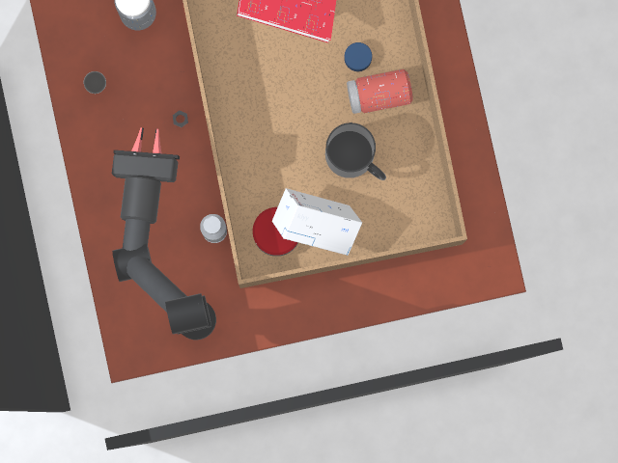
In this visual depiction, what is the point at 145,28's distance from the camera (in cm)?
403.0

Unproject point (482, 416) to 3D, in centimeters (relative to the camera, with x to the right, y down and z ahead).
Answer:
(37.2, 39.7, 486.5)

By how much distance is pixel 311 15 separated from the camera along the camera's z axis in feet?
12.926

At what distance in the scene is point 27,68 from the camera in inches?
193.77

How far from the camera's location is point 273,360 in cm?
487.2

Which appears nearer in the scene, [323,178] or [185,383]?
[323,178]

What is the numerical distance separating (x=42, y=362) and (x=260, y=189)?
734mm

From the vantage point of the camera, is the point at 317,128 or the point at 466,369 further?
the point at 317,128

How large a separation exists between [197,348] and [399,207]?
0.435 metres

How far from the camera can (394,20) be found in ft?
13.253

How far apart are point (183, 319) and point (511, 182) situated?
1478 mm

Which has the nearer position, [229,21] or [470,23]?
[229,21]

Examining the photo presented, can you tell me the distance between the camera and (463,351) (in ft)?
15.998

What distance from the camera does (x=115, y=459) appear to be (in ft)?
15.922

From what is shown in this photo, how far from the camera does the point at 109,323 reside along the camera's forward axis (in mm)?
3995

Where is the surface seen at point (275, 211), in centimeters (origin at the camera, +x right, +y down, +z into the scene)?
(-5.8, -3.5, 397.5)

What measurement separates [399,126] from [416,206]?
0.479 ft

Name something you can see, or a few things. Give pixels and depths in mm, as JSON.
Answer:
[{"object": "cylinder", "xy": [357, 57], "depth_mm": 4010}, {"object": "bottle", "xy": [213, 228], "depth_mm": 3890}]
